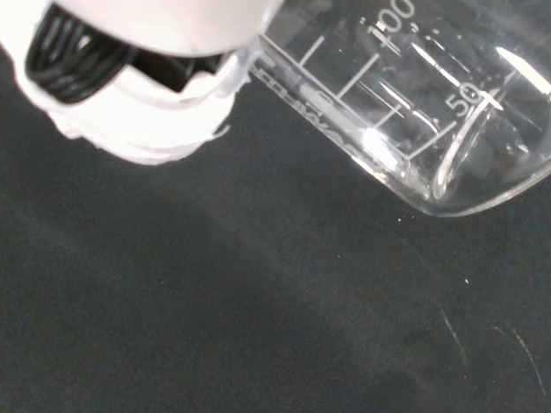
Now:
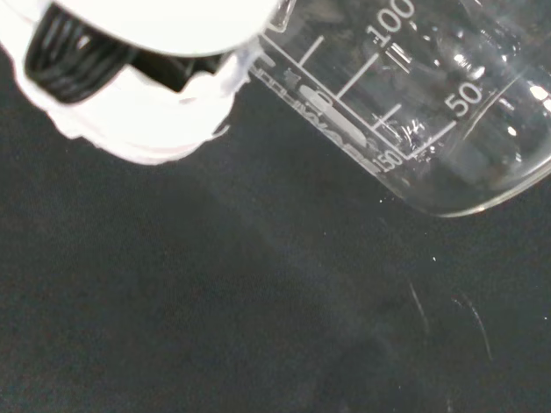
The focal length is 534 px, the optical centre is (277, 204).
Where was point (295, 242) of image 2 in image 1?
[305, 267]
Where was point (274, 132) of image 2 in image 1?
[276, 152]
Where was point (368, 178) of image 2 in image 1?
[383, 195]
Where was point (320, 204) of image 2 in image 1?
[331, 225]
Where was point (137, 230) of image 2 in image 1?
[131, 259]
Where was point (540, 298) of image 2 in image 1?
out of view
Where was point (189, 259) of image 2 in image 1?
[188, 289]
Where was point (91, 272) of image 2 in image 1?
[82, 306]
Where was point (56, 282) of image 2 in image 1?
[44, 318]
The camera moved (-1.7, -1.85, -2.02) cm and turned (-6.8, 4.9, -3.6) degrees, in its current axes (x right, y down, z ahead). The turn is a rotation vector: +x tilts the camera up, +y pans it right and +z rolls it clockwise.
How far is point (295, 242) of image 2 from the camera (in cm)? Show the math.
Match in image 1: (305, 267)
Lens distortion: small
Without the rotation = (305, 267) rotated by (6.8, -4.9, 3.6) degrees = (257, 204)
Shift in x = 257 − 295 = -38 px
Pixels from centre = 257 − 277 = -20 px
Depth = (focal length × move right − pixels from centre × move ahead) ÷ shift = (534 × (-1.7) − (-20) × (-2.02)) ÷ (-38) = (-907.8 − 40.4) ÷ (-38) = -948.2 ÷ (-38) = 25.0 cm
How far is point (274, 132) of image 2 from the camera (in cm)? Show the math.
Match in image 1: (276, 152)
Lens distortion: small
Without the rotation = (276, 152) rotated by (6.8, -4.9, 3.6) degrees = (235, 85)
Shift in y = 85 − 132 = -47 px
Pixels from centre = 85 − 204 = -119 px
Depth = (focal length × move down − pixels from centre × move ahead) ÷ shift = (534 × (-1.85) − (-119) × (-2.02)) ÷ (-47) = (-987.9 − 240.38) ÷ (-47) = -1228.28 ÷ (-47) = 26.1 cm
